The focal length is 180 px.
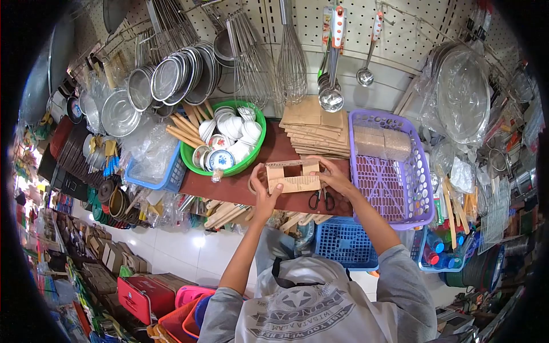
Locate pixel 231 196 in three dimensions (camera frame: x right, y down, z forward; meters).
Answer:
(-0.203, 0.095, 0.688)

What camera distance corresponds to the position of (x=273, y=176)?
1.438 feet

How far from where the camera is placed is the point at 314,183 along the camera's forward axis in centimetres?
44.0

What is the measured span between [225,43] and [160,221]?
3.849ft

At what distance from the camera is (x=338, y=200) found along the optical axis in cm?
61.9

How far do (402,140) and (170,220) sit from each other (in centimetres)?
139.9

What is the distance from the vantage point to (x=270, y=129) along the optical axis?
77.6 centimetres

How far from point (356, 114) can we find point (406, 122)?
23.5 cm

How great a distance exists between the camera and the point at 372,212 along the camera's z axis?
389mm

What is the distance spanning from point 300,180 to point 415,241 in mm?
776

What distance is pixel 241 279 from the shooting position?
38.2cm

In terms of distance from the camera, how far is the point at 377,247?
0.378m

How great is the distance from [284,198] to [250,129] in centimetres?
27.4

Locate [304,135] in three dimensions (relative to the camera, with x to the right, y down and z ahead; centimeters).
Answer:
(7.8, -12.6, 57.7)

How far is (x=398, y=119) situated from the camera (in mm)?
622

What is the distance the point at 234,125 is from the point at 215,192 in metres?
0.283

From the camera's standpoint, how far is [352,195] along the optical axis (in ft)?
1.412

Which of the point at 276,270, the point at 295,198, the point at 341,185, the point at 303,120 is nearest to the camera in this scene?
the point at 341,185

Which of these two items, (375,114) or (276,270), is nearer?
(276,270)

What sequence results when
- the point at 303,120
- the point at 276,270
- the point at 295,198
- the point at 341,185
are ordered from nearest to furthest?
the point at 341,185
the point at 276,270
the point at 303,120
the point at 295,198

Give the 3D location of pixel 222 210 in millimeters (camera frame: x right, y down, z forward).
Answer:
(-346, 222, 983)

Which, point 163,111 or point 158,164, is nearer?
point 163,111

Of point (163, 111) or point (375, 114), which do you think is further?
point (375, 114)
